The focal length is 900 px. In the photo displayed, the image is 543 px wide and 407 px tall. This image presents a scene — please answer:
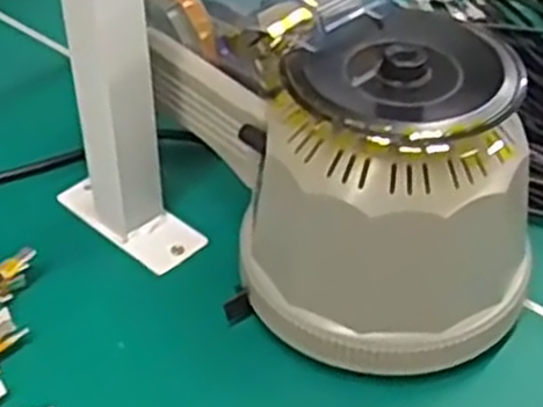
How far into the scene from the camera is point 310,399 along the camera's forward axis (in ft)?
1.514

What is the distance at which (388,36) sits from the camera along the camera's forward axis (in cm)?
46.7

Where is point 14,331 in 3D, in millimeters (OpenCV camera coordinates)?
(-135, 67, 495)

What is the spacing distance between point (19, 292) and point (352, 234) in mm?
209

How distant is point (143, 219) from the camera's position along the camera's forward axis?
55.1cm

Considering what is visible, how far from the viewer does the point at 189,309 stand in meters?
0.511

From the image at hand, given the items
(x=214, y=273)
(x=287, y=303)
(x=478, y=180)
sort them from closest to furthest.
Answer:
(x=478, y=180) → (x=287, y=303) → (x=214, y=273)

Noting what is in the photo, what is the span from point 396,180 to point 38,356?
0.213 meters

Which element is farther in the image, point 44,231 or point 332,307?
point 44,231

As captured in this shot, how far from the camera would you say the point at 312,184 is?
1.399ft

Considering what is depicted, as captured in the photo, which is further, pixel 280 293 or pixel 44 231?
pixel 44 231

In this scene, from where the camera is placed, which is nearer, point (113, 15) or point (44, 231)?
point (113, 15)

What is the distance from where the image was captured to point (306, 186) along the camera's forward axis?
42.8cm

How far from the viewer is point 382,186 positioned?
1.364 ft

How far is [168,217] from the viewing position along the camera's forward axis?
568mm

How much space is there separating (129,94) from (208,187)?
0.108 m

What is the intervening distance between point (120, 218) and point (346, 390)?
17.4 cm

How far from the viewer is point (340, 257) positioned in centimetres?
43.2

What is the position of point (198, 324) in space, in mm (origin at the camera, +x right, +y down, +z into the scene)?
(-39, 65, 502)

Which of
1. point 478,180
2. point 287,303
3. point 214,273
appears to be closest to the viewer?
point 478,180

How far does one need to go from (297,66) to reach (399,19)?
7.4 centimetres

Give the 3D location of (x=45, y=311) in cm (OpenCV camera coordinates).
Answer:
(-12.3, 5.9, 51.2)

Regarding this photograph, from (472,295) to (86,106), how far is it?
0.232m
